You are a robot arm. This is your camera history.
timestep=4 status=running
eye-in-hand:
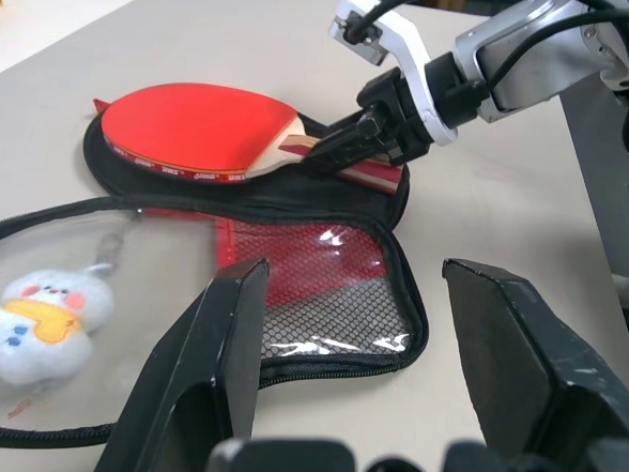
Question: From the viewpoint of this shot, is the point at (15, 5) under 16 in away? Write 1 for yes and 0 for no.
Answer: 0

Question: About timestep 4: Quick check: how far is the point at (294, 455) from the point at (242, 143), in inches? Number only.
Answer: 11.8

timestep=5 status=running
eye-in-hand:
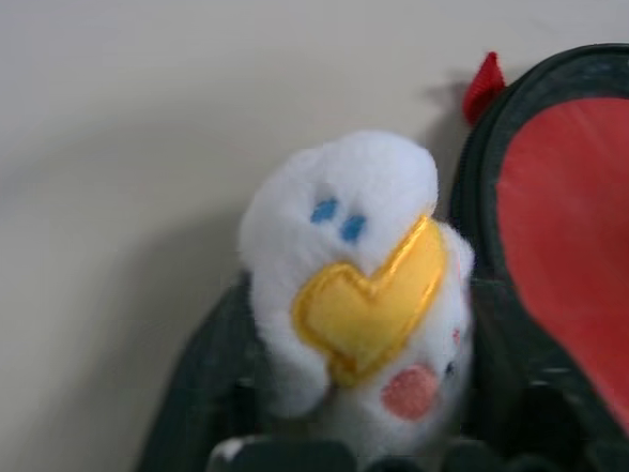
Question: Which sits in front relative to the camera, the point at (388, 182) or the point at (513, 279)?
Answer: point at (388, 182)

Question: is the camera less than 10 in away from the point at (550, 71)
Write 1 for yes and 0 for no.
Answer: 1

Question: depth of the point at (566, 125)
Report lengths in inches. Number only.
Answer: 5.8

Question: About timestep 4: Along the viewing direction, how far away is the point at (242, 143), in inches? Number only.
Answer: 13.0

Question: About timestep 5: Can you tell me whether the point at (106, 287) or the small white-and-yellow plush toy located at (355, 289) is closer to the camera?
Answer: small white-and-yellow plush toy located at (355, 289)

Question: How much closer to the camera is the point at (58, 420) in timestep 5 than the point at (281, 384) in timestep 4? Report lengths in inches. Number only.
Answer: 5.5

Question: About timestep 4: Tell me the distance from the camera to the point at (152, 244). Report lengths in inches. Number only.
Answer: 11.4

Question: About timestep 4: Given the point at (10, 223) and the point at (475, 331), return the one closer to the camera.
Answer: point at (475, 331)

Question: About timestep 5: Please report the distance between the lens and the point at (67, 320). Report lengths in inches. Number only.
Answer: 3.8

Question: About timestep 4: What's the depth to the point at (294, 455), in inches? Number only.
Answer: 2.1

